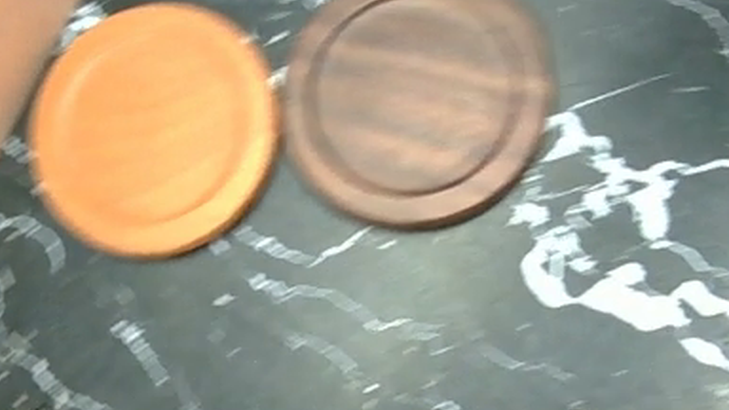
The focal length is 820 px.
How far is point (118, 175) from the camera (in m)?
0.288
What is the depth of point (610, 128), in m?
0.265
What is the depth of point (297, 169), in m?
0.281
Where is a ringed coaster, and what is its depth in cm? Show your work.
Location: (418, 65)
Endpoints: (285, 96), (551, 96)
Apparent size = 551 - 285 = 266 px
Actual size ≈ 8.7 cm
Depth = focal length × actual size / apparent size = 820 × 8.7 / 266 = 26.8 cm
